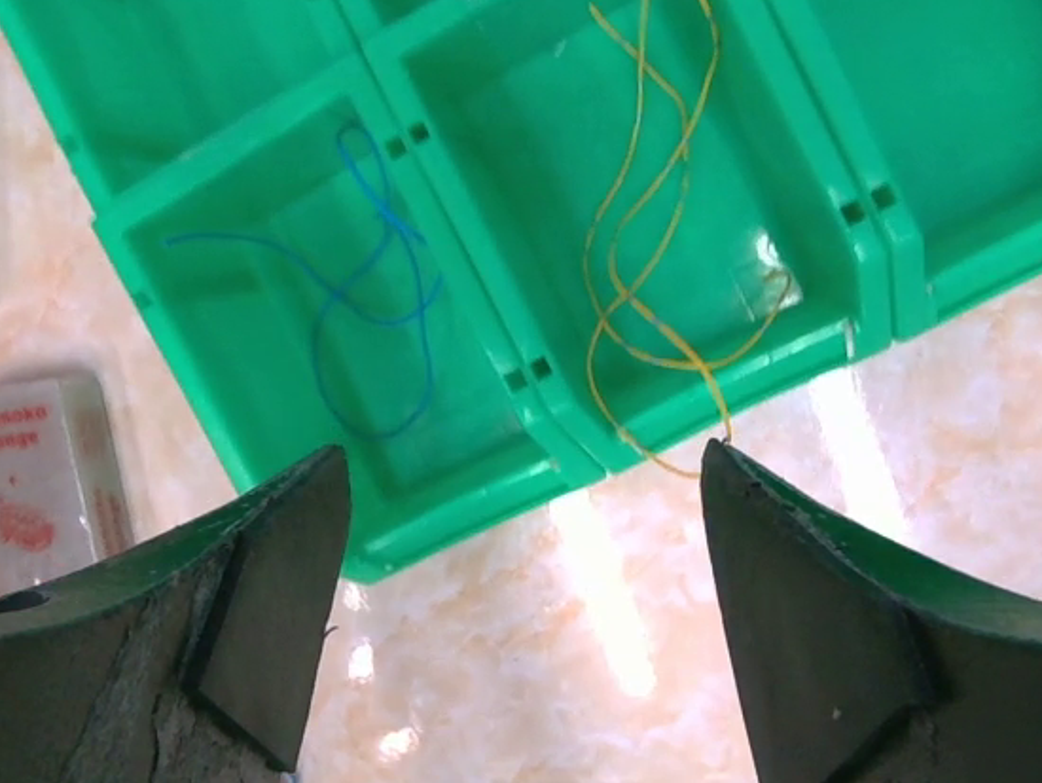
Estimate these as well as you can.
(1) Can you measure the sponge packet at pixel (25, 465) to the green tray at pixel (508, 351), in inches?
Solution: 10 in.
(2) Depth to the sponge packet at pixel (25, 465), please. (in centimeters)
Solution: 35 cm.
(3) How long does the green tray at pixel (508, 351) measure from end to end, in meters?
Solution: 0.18 m.
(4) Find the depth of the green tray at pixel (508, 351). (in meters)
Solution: 0.25 m.
